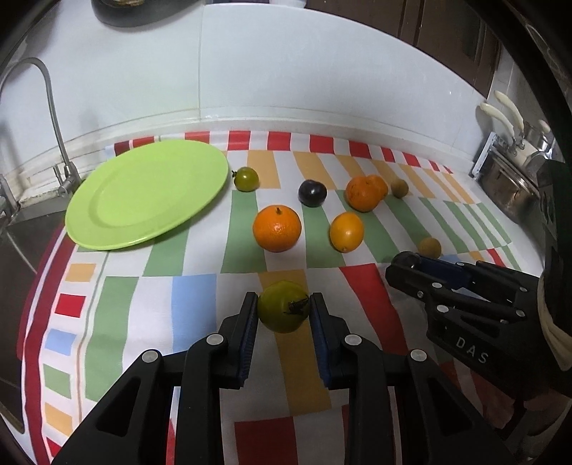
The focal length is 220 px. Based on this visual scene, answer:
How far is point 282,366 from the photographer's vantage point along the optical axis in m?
0.127

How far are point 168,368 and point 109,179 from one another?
0.967ft

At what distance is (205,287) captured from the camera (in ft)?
0.520

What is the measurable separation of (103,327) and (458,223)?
45.6 centimetres

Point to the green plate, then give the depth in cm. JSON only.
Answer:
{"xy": [142, 200], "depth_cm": 21.3}

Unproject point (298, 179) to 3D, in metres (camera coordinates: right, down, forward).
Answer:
(0.019, -0.082, 0.275)

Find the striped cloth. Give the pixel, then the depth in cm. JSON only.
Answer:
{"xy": [150, 297], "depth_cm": 14.5}

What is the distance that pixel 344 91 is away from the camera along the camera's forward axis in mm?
304

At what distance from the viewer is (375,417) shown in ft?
0.131

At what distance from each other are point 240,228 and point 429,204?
0.288 m

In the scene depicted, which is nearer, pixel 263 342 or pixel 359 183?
pixel 263 342

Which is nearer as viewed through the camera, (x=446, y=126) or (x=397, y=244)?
(x=397, y=244)

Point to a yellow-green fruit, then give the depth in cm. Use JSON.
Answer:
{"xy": [284, 310], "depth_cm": 10.8}

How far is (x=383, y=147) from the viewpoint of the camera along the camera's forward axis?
1.245 feet

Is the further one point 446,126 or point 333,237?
point 446,126

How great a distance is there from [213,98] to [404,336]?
0.394 metres

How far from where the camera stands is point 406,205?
0.273 m

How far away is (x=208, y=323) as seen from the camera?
0.140 m

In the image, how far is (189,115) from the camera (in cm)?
29.3

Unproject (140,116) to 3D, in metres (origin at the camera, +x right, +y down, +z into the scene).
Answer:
(-0.241, -0.213, 0.268)
